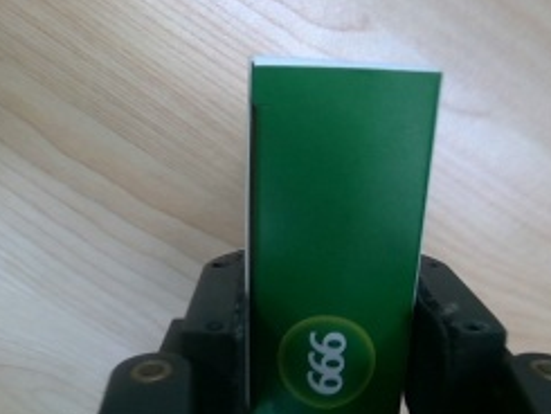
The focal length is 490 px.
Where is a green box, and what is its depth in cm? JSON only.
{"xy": [340, 115], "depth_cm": 7.7}
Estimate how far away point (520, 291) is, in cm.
23.1
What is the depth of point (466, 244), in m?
0.224
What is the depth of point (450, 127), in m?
0.209
